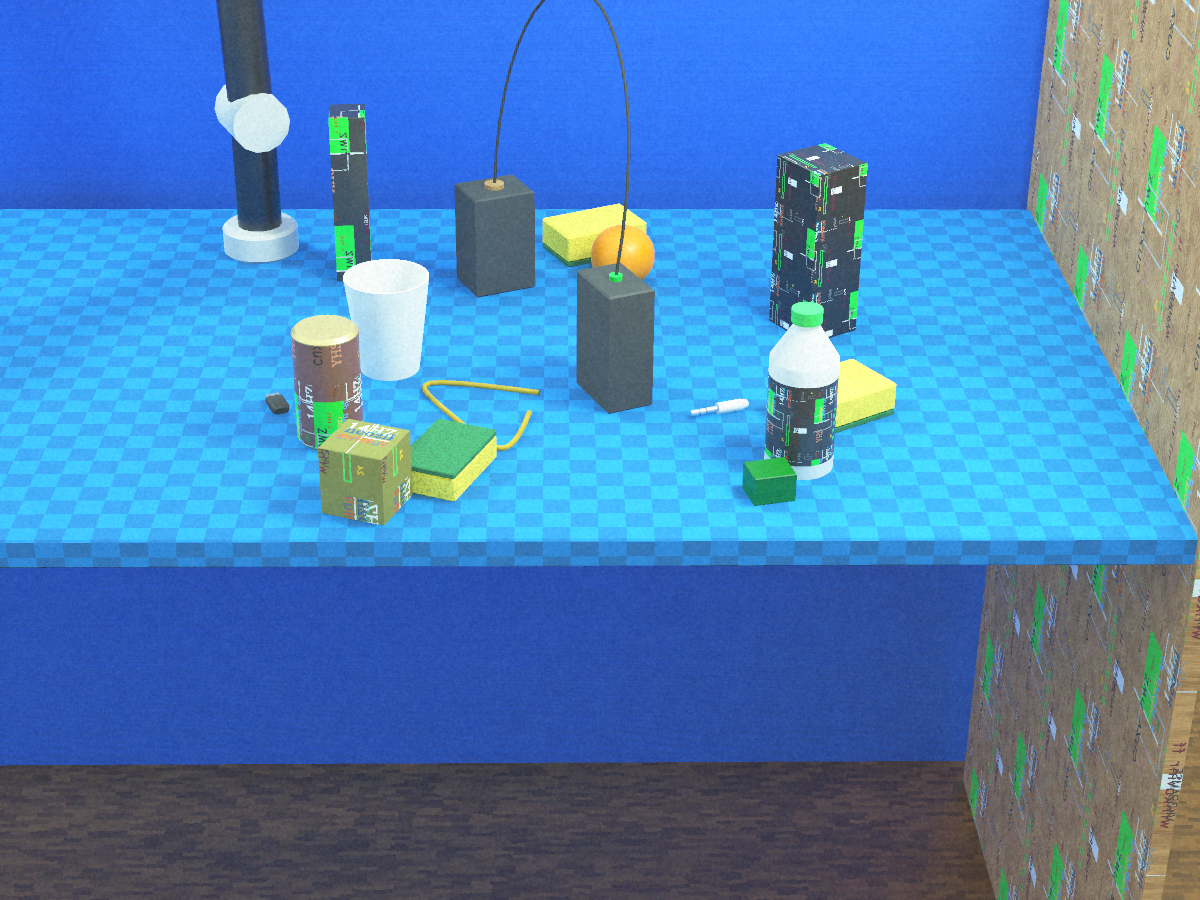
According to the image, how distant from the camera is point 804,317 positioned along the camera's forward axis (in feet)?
6.586

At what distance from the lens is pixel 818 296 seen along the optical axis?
7.593 ft

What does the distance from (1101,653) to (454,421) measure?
75.7 cm

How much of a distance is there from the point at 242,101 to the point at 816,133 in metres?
0.731

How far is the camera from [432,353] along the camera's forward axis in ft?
7.575

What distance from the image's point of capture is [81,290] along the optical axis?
244.6 centimetres

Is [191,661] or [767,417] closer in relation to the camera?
[767,417]

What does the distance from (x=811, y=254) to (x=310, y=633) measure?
1093 millimetres

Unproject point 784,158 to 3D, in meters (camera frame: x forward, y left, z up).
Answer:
(2.286, -0.198, 0.312)

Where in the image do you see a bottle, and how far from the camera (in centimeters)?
(803, 395), 202.5 centimeters

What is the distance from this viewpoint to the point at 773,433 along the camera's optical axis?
6.762ft

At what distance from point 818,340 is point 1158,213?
0.379 metres

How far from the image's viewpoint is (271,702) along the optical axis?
121.91 inches

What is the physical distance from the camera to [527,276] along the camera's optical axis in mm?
2452

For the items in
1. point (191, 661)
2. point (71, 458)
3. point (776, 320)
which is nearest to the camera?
point (71, 458)

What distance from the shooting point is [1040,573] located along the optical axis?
2625mm

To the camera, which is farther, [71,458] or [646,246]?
[646,246]

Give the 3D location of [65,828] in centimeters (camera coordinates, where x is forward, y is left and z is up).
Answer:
(301.3, 75.5, -53.4)
